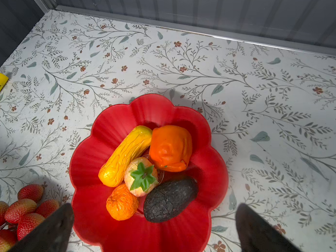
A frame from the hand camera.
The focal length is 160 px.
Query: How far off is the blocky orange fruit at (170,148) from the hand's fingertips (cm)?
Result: 15.1 cm.
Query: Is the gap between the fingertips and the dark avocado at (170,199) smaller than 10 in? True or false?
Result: True.
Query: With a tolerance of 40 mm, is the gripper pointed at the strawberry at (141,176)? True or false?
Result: False.
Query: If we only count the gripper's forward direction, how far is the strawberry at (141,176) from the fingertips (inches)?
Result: 4.4 in.
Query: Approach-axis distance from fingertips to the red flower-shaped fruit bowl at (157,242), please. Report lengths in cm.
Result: 7.3 cm.
